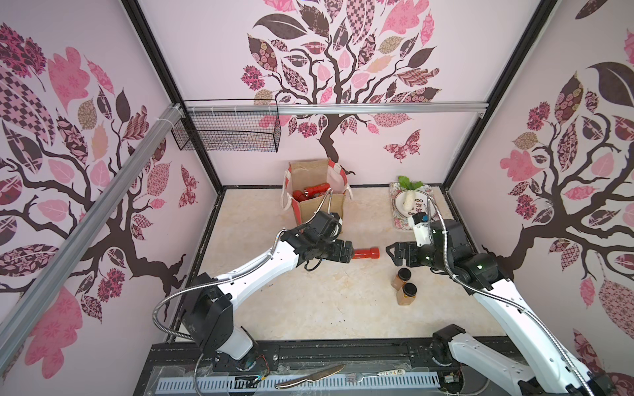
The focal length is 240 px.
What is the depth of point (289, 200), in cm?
88.0
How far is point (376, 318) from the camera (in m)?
0.836
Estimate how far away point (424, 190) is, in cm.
121.6
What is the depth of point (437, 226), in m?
0.556
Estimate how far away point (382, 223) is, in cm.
109.5
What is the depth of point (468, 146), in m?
1.069
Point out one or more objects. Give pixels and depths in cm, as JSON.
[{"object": "white radish toy green leaves", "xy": [410, 187], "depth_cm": 119.1}]
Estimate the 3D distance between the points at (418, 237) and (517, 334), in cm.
28.2
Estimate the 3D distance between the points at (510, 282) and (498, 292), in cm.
3.9
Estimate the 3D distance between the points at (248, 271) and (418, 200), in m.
0.936
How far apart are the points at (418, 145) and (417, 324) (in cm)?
77.3
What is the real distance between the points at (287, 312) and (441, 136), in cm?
99.6
